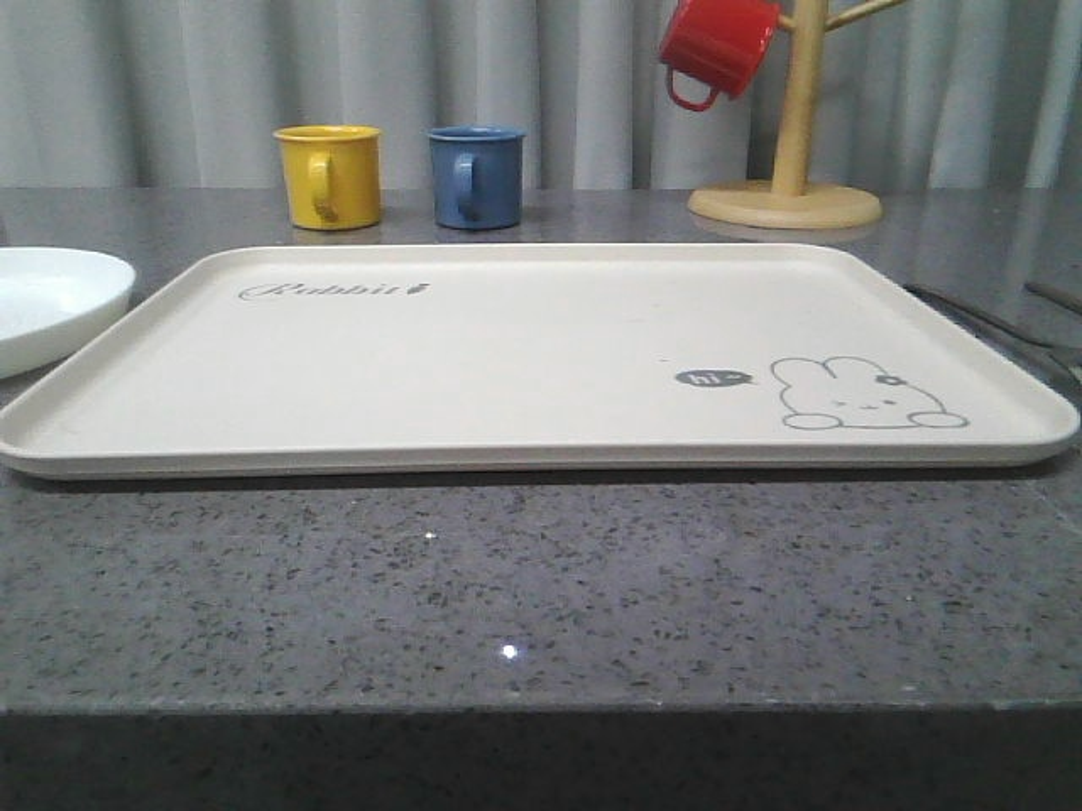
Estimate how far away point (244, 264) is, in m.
0.498
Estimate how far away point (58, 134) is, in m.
0.756
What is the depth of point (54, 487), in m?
0.271
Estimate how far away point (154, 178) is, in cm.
83.9
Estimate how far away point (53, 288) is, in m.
0.471
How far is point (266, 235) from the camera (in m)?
0.794
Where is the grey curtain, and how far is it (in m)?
(97, 95), 0.749 m
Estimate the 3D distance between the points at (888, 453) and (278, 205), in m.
0.660
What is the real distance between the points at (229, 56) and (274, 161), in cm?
9.4
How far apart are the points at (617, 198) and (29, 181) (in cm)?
54.7
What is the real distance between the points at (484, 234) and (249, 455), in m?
0.384
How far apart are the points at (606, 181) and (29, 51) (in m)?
0.517
